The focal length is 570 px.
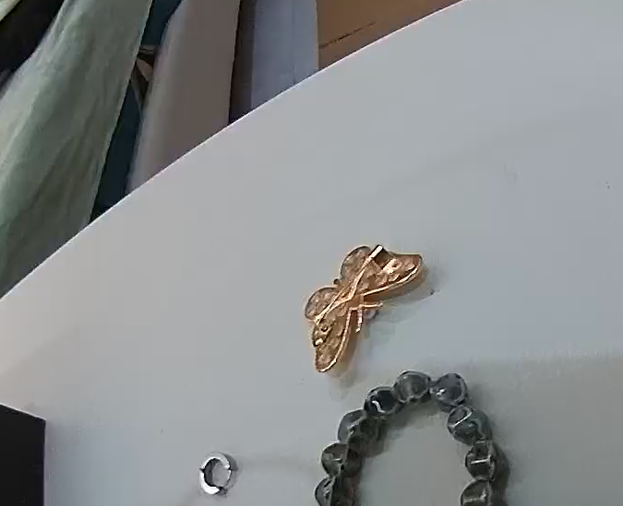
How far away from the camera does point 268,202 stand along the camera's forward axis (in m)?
0.208

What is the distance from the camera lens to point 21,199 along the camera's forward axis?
468mm

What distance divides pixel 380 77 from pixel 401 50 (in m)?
0.016

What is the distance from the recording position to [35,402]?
246mm

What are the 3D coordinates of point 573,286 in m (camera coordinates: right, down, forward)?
(0.063, 0.007, 0.128)

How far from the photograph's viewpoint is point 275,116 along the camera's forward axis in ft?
0.767

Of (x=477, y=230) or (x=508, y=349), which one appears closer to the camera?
(x=508, y=349)

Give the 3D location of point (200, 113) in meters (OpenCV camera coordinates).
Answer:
(-0.171, -0.213, 0.833)

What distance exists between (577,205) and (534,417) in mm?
58

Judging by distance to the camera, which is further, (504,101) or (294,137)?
(294,137)

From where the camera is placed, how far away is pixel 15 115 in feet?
1.781

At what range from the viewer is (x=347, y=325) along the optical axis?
0.157 m

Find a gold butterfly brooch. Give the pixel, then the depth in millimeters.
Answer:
(363, 304), 158 millimeters

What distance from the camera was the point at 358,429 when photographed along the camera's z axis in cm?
13.8

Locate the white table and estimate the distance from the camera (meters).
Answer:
(619,212), 0.130 meters

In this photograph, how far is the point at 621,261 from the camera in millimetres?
124

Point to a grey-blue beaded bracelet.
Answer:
(481,479)

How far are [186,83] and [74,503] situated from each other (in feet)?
2.378

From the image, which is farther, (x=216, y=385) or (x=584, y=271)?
(x=216, y=385)

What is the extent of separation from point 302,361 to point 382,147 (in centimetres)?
7.6
